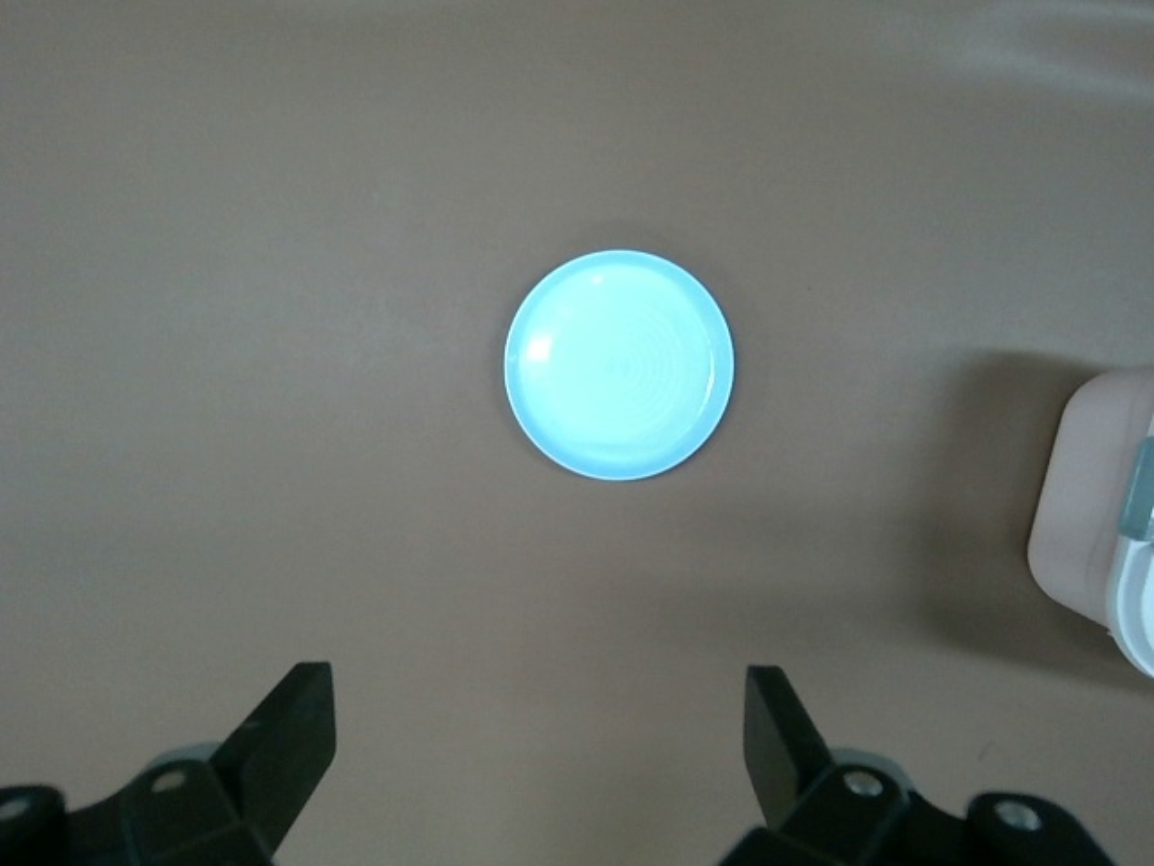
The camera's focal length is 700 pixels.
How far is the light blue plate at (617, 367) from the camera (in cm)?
56.7
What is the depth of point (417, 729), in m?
0.603
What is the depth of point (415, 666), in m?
0.600
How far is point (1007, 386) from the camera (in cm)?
57.7
